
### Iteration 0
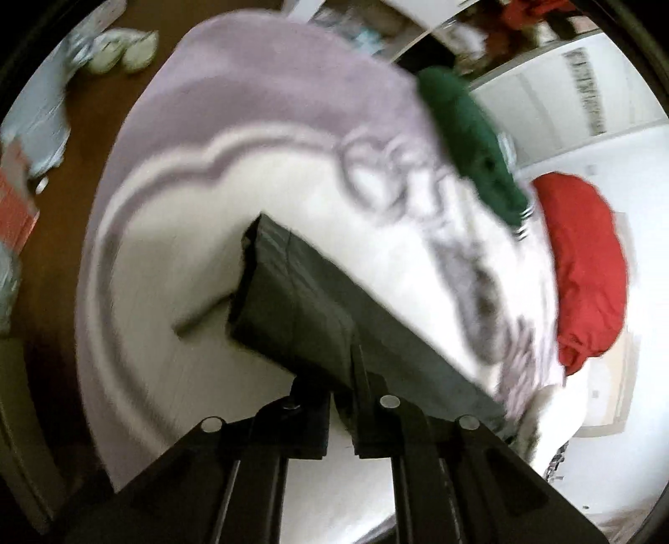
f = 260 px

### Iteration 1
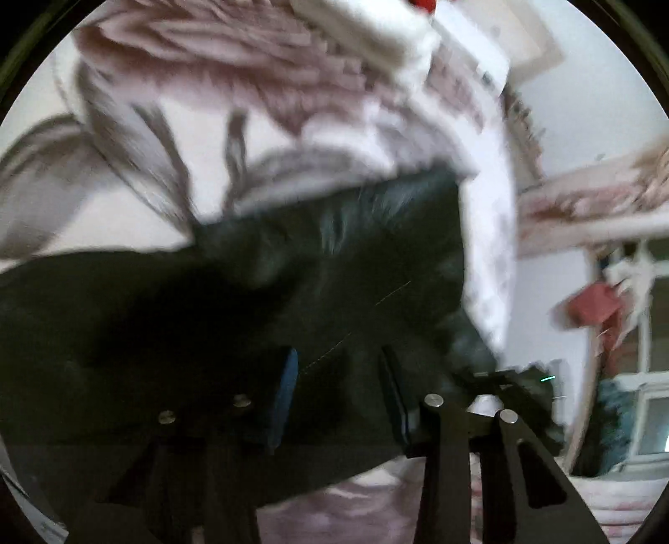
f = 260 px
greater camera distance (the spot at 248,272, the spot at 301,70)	the spot at 301,70
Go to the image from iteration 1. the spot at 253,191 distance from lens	0.186 meters
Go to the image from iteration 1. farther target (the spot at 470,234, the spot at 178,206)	the spot at 470,234
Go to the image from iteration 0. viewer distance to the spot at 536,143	0.886 meters
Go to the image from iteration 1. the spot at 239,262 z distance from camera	0.173 meters
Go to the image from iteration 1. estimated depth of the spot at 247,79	0.184 meters
